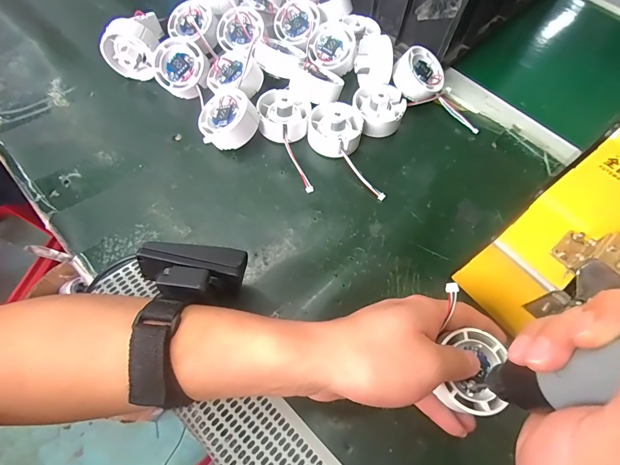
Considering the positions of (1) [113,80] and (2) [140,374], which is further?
(1) [113,80]

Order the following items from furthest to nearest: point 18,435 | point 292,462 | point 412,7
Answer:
point 18,435, point 412,7, point 292,462

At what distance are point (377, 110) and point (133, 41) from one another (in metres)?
0.265

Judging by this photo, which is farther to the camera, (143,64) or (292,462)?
(143,64)

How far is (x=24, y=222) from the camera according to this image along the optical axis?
47.08 inches

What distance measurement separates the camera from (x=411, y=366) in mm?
189

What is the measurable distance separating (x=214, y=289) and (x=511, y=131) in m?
0.347

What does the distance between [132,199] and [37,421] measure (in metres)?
0.180

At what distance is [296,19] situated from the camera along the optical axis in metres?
0.410

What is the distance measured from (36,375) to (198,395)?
9.0 cm

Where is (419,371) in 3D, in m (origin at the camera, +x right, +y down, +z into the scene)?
(0.058, 0.075, 0.189)

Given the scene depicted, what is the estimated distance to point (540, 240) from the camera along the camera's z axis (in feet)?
0.767

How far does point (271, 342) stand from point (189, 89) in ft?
0.950

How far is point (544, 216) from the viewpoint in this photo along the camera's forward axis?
0.242 meters

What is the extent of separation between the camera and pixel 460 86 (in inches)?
16.32

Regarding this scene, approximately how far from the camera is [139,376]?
0.651 feet

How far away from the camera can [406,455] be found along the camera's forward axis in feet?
0.794

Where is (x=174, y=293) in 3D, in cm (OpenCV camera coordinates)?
(-8.8, 3.9, 23.0)

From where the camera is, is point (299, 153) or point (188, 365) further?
point (299, 153)

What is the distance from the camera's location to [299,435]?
24.3 cm

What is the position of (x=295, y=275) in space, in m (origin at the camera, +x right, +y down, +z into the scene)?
(-0.012, 0.036, 0.294)

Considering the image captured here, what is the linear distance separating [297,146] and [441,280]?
0.627 feet

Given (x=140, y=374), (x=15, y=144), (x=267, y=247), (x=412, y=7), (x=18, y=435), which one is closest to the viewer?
(x=140, y=374)
